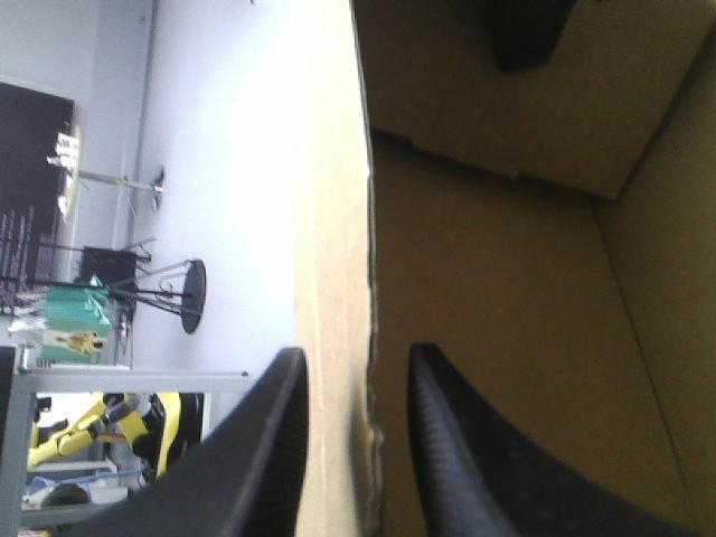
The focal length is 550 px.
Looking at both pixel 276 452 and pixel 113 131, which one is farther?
pixel 113 131

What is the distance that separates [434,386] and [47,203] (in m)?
5.780

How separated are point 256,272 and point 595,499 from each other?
3.148 m

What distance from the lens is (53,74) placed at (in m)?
5.282

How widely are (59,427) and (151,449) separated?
600 millimetres

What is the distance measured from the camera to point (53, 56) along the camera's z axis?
17.349 feet

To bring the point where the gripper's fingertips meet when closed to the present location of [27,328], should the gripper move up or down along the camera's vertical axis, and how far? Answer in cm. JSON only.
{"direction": "down", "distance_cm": 49.6}

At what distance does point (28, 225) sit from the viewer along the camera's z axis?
5005 millimetres

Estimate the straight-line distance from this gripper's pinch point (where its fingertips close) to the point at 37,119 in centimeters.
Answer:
594.1

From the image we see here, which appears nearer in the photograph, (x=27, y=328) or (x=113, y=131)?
(x=27, y=328)

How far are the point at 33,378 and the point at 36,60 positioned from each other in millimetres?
4650

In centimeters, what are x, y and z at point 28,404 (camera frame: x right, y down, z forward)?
(-90.5, 45.7, 155.8)

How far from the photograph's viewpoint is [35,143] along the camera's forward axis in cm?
513.5

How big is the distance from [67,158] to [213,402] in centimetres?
322.6

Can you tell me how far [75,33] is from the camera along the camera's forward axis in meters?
5.412

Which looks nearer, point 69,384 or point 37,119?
point 69,384

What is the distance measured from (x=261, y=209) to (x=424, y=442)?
10.529 feet

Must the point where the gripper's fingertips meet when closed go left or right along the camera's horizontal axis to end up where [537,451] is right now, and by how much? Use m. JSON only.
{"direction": "right", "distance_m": 0.024}

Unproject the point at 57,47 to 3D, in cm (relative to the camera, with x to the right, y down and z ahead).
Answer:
(-281.2, -184.1, 531.7)

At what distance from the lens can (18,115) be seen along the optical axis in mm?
5077

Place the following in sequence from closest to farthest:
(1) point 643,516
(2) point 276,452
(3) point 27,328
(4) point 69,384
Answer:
1. (1) point 643,516
2. (2) point 276,452
3. (4) point 69,384
4. (3) point 27,328

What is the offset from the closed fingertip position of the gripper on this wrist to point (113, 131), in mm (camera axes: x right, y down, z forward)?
(-2413, -1133, 5484)

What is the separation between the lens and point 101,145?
5.524 m

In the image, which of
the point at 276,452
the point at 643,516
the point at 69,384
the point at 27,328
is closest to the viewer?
the point at 643,516

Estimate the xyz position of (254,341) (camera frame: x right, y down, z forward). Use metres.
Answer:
(-0.540, 0.552, 3.023)

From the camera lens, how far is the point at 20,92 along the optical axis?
5.103 metres

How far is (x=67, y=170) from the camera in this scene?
17.325 feet
